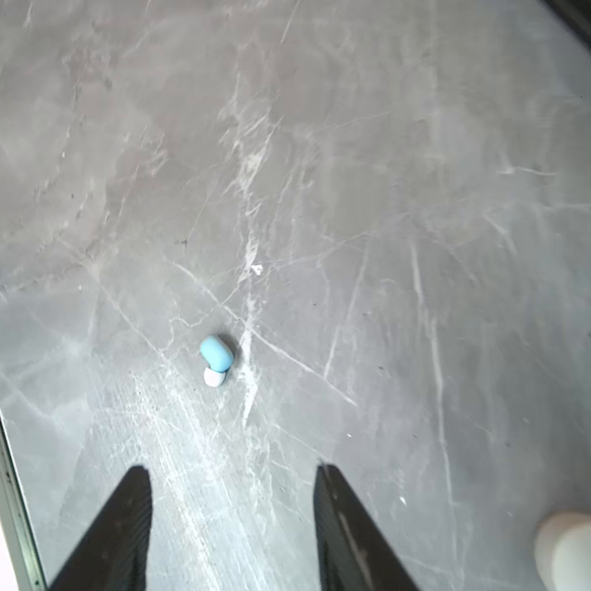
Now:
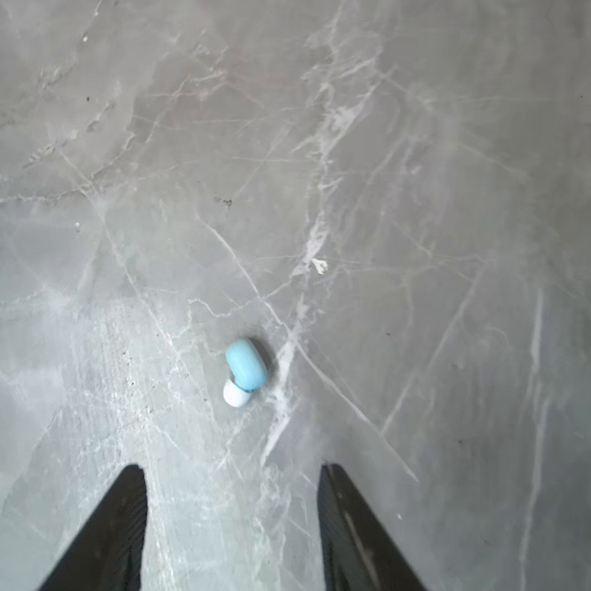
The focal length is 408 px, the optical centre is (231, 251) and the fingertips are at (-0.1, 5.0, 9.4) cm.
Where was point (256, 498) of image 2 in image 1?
[244, 452]
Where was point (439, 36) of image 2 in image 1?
[307, 89]
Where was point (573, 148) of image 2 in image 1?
[413, 140]
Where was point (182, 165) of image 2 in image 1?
[147, 224]
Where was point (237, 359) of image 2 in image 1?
[209, 351]
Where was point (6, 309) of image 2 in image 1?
[38, 364]
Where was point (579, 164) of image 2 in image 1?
[419, 150]
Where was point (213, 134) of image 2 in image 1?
[165, 197]
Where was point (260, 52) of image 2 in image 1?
[187, 132]
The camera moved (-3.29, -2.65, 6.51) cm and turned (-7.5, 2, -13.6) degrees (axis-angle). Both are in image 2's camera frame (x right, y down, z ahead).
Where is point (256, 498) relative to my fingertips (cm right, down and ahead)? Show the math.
In image 1: (244, 452)
Lens distortion: small
Corrected for the turn = (244, 452) rotated by (7.5, -2, 13.6) degrees = (190, 386)
Parallax in y = 386 − 498 = -112 px
Pixels from centre = 386 − 251 = 135 px
Depth = (focal length × move down − pixels from centre × move ahead) / parallax = (408 × (-2.65) − 135 × 6.51) / (-112) = (-1081.2 − 878.85) / (-112) = -1960.05 / (-112) = 17.5 cm
Right of the camera ≈ 1.1 cm
Down from the camera ≈ 9.9 cm
From the fingertips = (right, down, depth) − fingertips = (1.1, 9.9, 17.5) − (-0.1, 5.0, 9.4) = (1.2, 4.9, 8.1) cm
Would closing now pinch that exact spot? no
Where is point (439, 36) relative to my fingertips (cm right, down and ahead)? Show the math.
In image 1: (307, 89)
Lens distortion: small
Corrected for the turn = (307, 89) rotated by (7.5, -2, 13.6) degrees = (341, 48)
Parallax in x = 341 − 439 = -98 px
Pixels from centre = 341 − 231 = 110 px
Depth = (focal length × move right − pixels from centre × move ahead) / parallax = (408 × (-3.29) − 110 × 6.51) / (-98) = (-1342.32 − 716.1) / (-98) = -2058.42 / (-98) = 21.0 cm
Right of the camera ≈ 10.7 cm
Down from the camera ≈ -10.4 cm
From the fingertips = (right, down, depth) − fingertips = (10.7, -10.4, 21.0) − (-0.1, 5.0, 9.4) = (10.8, -15.4, 11.6) cm
Would closing now pinch that exact spot? no
